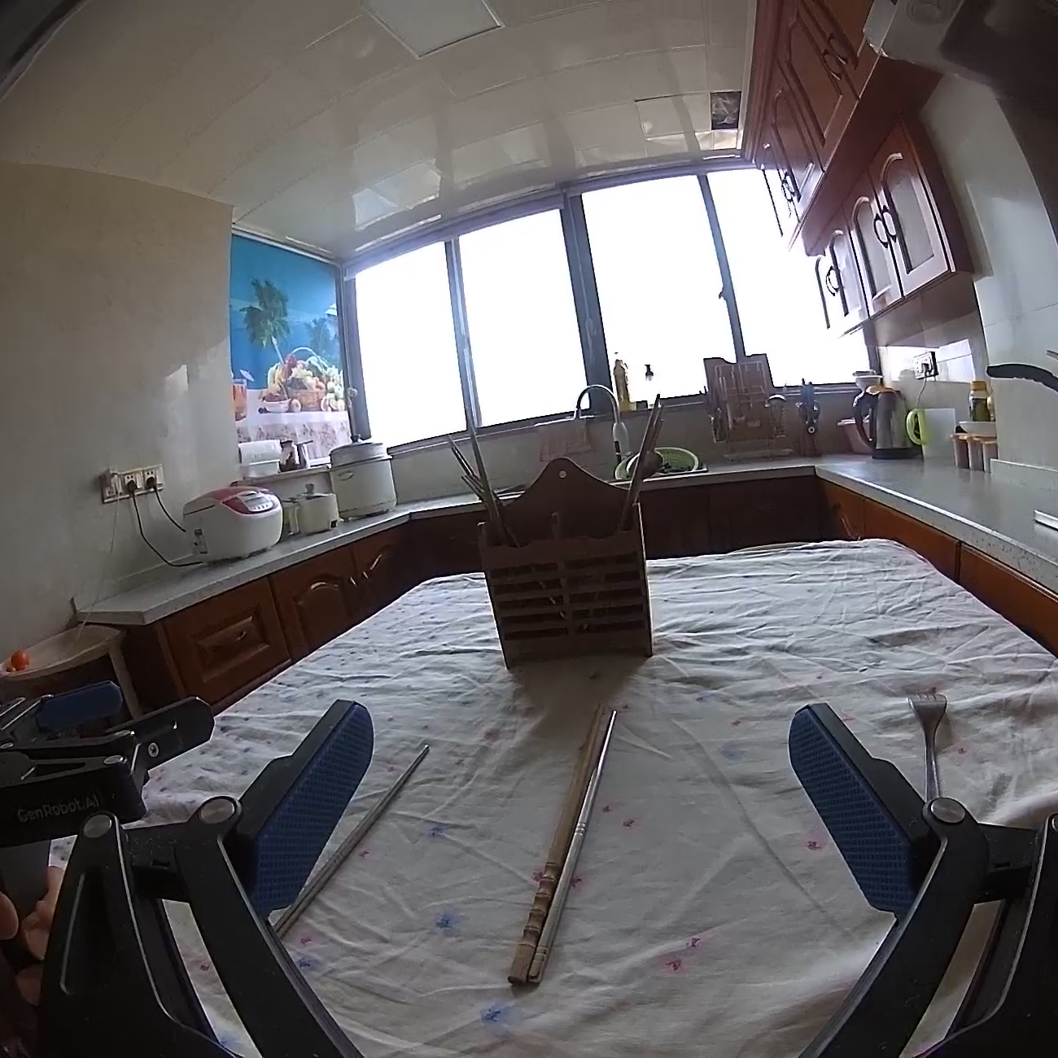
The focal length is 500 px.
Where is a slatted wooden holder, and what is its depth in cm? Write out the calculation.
Location: (569, 592)
Opposite edges: (553, 461), (571, 655)
Size in the image = √((571 − 553)² + (655 − 461)²) = 195 px
Actual size ≈ 19.1 cm
Depth = focal length × actual size / size in the image = 500 × 19.1 / 195 = 49.0 cm
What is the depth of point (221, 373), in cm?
148.8
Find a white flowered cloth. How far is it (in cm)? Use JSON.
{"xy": [719, 927], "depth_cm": 16.3}
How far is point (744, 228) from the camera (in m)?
1.913
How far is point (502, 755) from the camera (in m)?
0.322
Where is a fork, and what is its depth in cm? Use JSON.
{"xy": [931, 706], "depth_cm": 25.8}
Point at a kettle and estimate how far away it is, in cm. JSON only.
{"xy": [881, 413], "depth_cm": 136.9}
